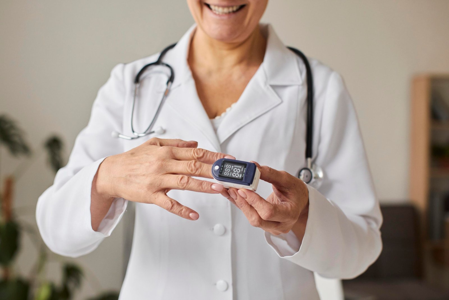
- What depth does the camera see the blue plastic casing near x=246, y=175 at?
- 73.0cm
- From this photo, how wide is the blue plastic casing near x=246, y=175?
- 2.8cm
